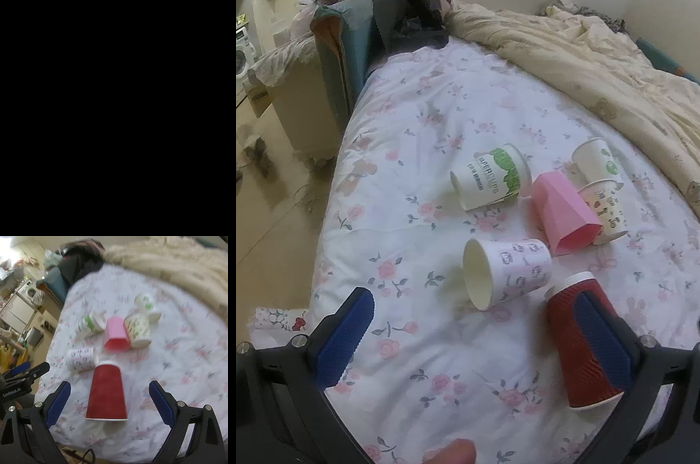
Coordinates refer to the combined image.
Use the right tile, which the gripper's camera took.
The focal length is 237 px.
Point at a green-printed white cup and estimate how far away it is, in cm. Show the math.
Pixel: (491, 176)
Edge pixels: (482, 153), (499, 202)
Apparent size = sqrt((499 - 482)^2 + (202 - 153)^2) = 52 px
Real size ≈ 6.2 cm
Distance from the camera = focal length * real size / apparent size = 237 * 6.2 / 52 = 28.3 cm
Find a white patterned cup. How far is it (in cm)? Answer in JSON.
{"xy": [505, 270], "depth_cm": 19.5}
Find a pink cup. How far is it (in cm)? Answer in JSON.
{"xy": [564, 211], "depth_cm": 25.4}
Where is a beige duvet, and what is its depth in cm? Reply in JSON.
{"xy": [644, 76], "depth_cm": 60.8}
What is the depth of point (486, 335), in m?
0.219
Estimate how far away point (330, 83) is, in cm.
35.7
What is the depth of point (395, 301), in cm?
21.8
